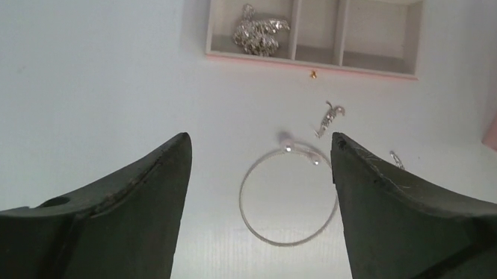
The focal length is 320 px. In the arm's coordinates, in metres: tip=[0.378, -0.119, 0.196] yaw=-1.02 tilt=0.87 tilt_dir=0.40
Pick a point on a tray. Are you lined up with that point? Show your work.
Tray: pixel (312, 66)
Going straight down, the gripper lands at: (230, 113)
Gap right in the image: about 0.077 m
Gap up in the image: about 0.048 m
Image right, in the arm's axes = (cos(yaw), sin(yaw)) = (cos(-1.02), sin(-1.02)) = (0.523, -0.852)
Image up, in the arm's axes = (-sin(yaw), cos(yaw)) = (0.852, 0.523)
Move = gap right * image right + gap up * image up = 0.077 * (0.523, -0.852) + 0.048 * (0.852, 0.523) = (0.081, -0.040) m
Target = tip + move = (0.378, -0.119) + (0.081, -0.040) = (0.459, -0.159) m
Distance to move = sqrt(0.081^2 + (-0.040)^2) = 0.090 m
Lined up (within 0.02 m)? 0.090 >= 0.02, so no
